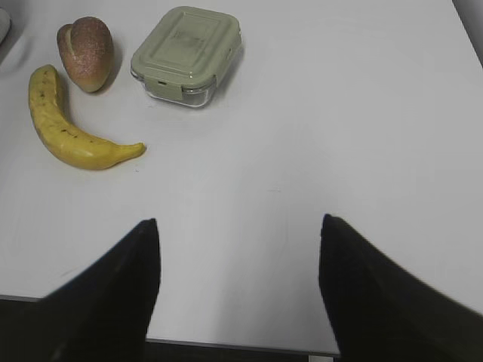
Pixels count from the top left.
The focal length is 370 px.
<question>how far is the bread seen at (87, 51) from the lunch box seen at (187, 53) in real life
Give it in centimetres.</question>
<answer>12.0 centimetres</answer>
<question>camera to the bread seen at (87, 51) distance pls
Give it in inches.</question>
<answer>17.4 inches</answer>
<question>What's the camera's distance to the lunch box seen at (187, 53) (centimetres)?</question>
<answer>43.1 centimetres</answer>
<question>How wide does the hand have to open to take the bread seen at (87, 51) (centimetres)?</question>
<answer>6.3 centimetres</answer>
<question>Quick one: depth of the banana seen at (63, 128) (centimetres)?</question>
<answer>39.1 centimetres</answer>
